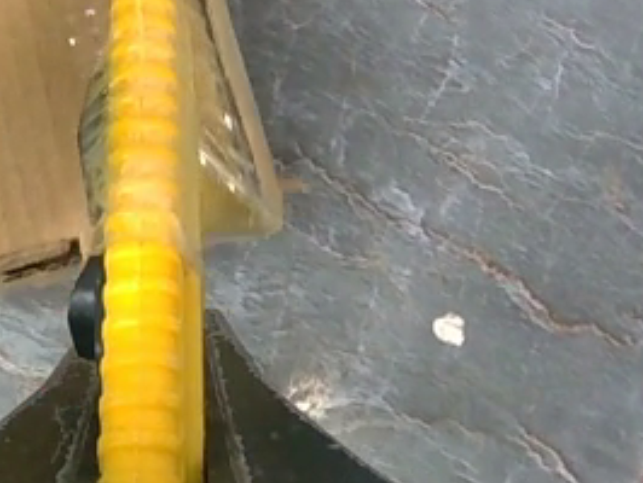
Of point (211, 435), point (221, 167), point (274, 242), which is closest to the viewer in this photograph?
point (211, 435)

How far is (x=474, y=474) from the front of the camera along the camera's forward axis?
0.22 m

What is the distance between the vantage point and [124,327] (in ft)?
0.33

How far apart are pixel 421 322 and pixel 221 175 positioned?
0.08 m

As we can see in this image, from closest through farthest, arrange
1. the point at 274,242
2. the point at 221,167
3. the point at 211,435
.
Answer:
the point at 211,435 → the point at 221,167 → the point at 274,242

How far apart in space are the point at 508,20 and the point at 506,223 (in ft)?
0.15

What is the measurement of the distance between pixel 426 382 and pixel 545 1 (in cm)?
8.9

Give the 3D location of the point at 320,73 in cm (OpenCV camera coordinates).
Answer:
(-0.1, -3.8, 21.2)

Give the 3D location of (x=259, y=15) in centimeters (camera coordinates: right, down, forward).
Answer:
(-1.4, -5.1, 21.0)

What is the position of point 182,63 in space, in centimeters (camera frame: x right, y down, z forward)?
(-1.7, -2.2, 11.6)

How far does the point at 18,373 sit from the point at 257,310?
5.5cm

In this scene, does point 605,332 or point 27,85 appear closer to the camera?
point 27,85

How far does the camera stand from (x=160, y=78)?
4.42 inches

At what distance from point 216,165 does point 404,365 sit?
8.4cm

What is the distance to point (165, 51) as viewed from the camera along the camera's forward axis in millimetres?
114

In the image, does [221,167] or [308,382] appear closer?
[221,167]

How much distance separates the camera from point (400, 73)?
0.704ft

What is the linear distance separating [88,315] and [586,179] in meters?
0.14

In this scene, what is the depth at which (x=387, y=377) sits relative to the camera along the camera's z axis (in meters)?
0.21

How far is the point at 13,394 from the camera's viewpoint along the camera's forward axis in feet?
0.67

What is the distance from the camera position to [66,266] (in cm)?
15.8

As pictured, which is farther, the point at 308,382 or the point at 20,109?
the point at 308,382

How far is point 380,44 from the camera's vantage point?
0.21m
